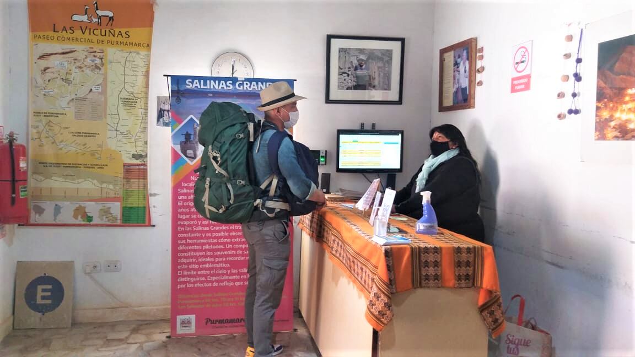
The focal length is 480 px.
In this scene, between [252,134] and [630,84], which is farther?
[252,134]

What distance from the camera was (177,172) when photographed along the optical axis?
311cm

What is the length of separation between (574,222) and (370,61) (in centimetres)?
197

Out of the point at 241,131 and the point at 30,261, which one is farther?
the point at 30,261

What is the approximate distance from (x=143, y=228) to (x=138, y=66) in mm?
1161

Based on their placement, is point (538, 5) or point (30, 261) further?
point (30, 261)

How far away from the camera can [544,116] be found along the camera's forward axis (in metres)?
2.48

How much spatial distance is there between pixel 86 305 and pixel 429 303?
2.63m

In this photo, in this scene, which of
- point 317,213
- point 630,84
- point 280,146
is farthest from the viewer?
point 317,213

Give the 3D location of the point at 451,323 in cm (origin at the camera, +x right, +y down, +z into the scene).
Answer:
(55, 59, 196)

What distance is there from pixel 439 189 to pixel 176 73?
202 centimetres

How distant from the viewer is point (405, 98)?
3791mm

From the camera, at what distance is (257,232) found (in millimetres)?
2494

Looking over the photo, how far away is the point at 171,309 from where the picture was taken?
10.2ft

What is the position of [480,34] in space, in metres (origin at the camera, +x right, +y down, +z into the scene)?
(1.06, -0.94, 3.12)

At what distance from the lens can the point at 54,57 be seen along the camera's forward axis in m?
3.28

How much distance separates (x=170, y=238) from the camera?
3539 millimetres

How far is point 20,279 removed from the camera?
3.30 metres

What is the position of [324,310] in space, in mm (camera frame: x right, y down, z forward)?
(39, 759, 2748)

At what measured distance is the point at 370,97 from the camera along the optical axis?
371 cm

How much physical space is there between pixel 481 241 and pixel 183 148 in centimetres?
194

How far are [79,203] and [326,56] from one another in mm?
2073

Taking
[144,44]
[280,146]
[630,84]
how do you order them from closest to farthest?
[630,84] → [280,146] → [144,44]
